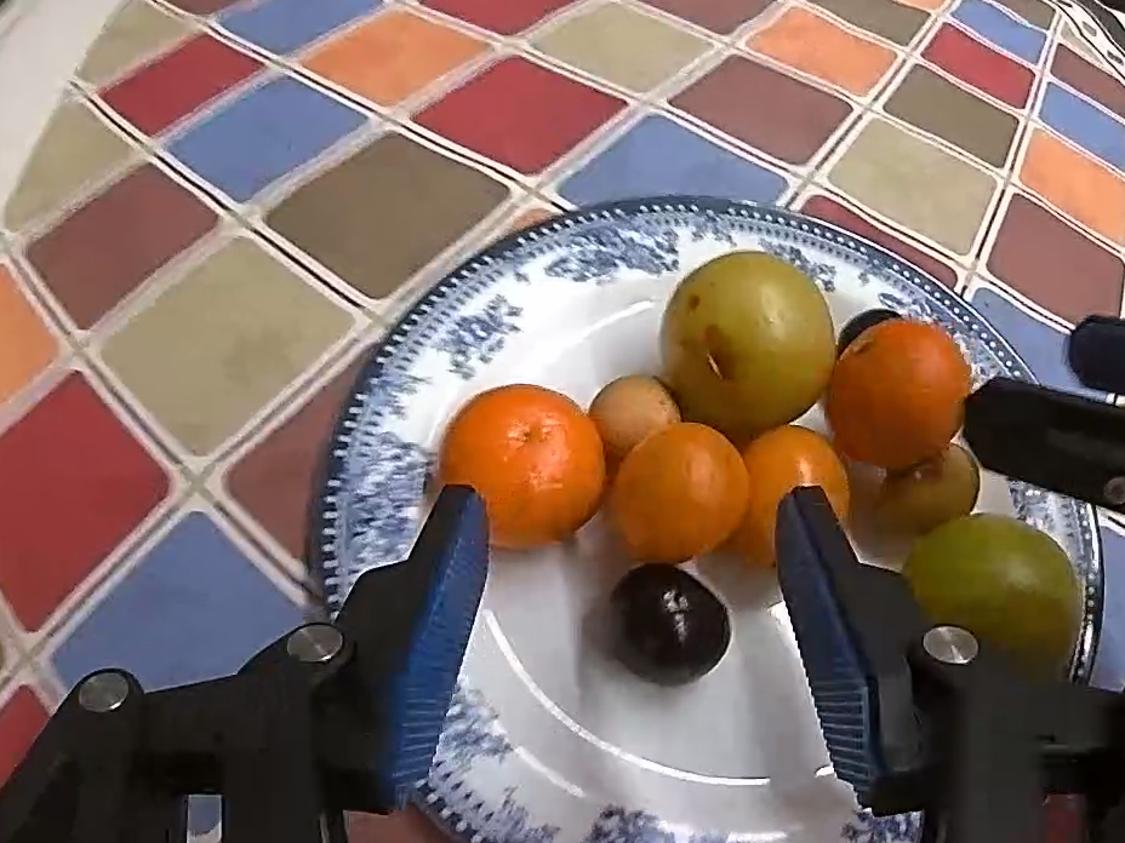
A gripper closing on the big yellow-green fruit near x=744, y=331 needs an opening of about 0.047 m.
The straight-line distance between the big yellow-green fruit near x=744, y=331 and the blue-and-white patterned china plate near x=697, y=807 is 0.115 m.
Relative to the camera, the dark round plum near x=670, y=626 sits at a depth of 0.152 m.
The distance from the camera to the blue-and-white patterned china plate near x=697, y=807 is 0.141 m.
